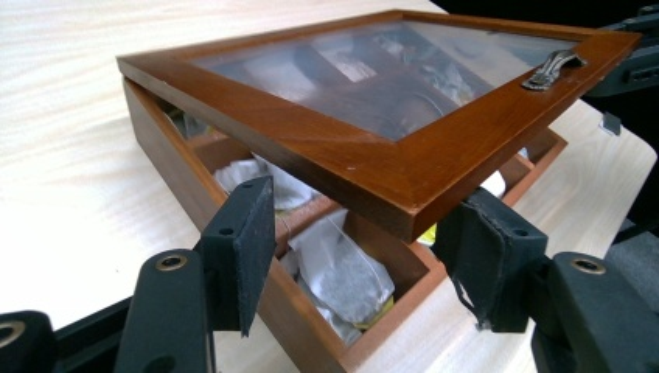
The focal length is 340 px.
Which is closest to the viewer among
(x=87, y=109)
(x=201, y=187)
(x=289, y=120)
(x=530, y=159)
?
(x=289, y=120)

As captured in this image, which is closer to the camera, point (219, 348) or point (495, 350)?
point (219, 348)

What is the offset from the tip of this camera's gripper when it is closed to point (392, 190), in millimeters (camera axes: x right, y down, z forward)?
(5, -7, -37)

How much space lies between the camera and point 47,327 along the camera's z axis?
55 mm

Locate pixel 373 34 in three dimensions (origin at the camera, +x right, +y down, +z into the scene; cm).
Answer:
(3.5, -12.1, 26.8)

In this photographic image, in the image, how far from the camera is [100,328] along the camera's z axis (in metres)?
0.062

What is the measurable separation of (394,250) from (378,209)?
0.098m

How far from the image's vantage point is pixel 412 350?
18.6 centimetres

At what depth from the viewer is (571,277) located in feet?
0.200

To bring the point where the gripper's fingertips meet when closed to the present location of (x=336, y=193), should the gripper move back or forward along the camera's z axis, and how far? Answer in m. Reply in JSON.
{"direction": "back", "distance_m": 0.029}

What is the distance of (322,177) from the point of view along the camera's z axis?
8.6 cm

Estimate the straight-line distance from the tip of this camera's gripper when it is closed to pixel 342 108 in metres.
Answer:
0.050

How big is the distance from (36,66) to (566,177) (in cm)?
46.6

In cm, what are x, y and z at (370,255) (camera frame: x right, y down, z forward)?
(2.1, 3.6, 17.5)

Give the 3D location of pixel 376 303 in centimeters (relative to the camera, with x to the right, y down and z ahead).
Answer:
(2.3, 5.7, 16.4)

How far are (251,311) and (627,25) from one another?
319 mm

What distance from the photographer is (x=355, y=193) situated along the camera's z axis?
3.12 inches

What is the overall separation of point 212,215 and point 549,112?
15.0cm

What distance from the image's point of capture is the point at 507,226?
7.4cm

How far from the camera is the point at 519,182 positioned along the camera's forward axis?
21.8cm

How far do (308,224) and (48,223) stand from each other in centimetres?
14.0

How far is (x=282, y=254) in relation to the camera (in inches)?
6.40

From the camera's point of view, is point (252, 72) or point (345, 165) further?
point (252, 72)

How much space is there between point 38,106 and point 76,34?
0.093 m

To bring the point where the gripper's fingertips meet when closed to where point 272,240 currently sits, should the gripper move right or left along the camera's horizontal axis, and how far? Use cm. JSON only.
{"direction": "left", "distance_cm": 2.6}

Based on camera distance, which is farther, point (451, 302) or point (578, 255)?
point (451, 302)

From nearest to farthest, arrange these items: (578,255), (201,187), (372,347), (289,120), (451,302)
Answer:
(578,255) → (289,120) → (372,347) → (201,187) → (451,302)
